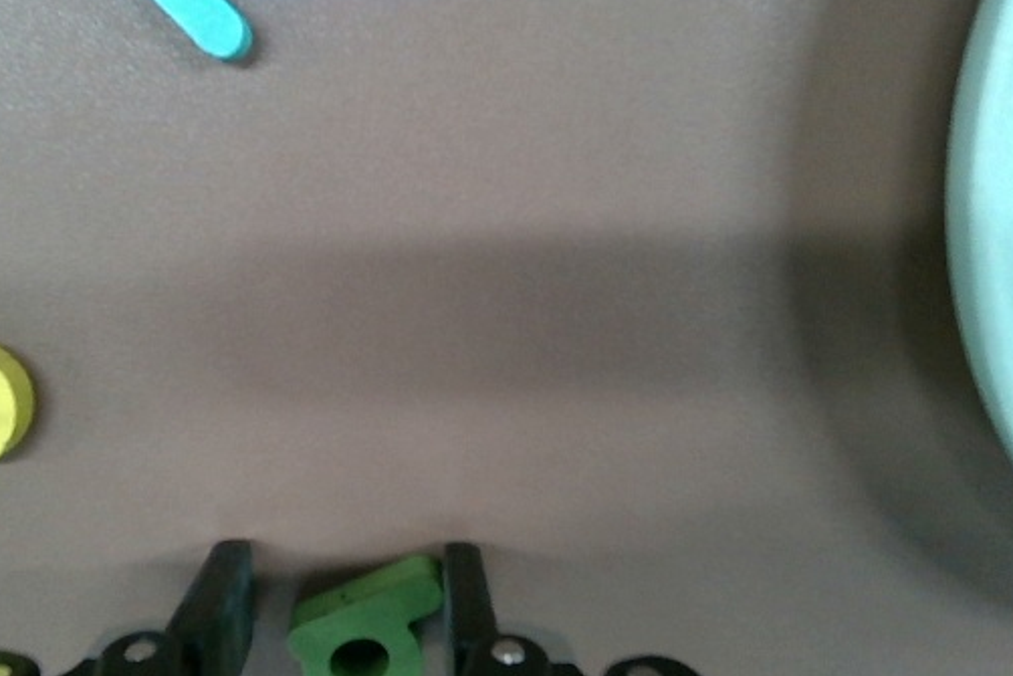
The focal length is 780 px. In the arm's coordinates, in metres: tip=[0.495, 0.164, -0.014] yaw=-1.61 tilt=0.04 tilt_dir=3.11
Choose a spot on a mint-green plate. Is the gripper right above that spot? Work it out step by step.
Mint-green plate: pixel (995, 148)
Going straight down, the gripper lands at: (351, 592)
Error right in the picture: about 0.100 m
Error up in the picture: about 0.089 m
Picture right, in the arm's axes = (cos(yaw), sin(yaw)) = (cos(-1.61), sin(-1.61)) = (-0.039, -0.999)
Picture up, in the arm's axes = (-sin(yaw), cos(yaw)) = (0.999, -0.039)
Move = error right * picture right + error up * picture up = 0.100 * (-0.039, -0.999) + 0.089 * (0.999, -0.039) = (0.085, -0.103) m
Goal = tip + move = (0.495, 0.164) + (0.085, -0.103) = (0.580, 0.061) m
Length of the move = sqrt(0.085^2 + (-0.103)^2) = 0.134 m
Lined up (within 0.02 m)? 0.134 >= 0.02, so no
